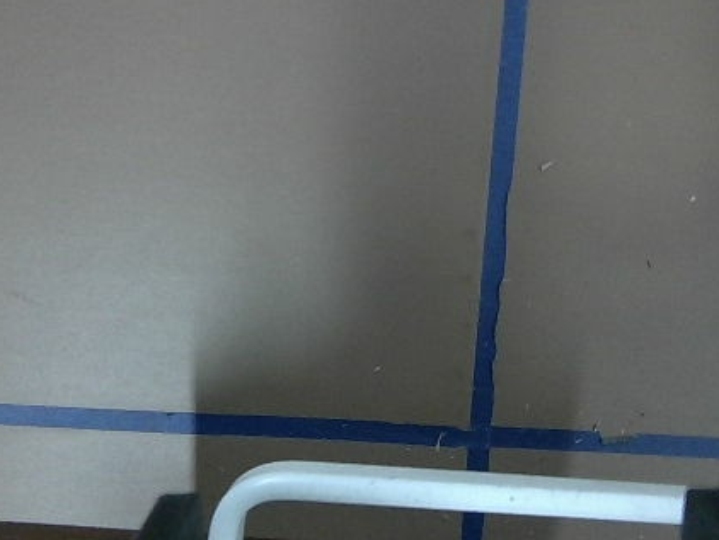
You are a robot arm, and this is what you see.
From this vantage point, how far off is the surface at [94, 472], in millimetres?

The depth is 366 millimetres.

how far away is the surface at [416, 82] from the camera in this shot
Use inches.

Close to 13.4 inches.

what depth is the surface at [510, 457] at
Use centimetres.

It's roughly 35.7 centimetres from the lens.

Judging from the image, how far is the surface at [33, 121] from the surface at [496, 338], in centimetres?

They're about 22.2 centimetres apart.

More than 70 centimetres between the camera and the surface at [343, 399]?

No.

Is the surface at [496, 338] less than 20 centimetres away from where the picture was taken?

No.

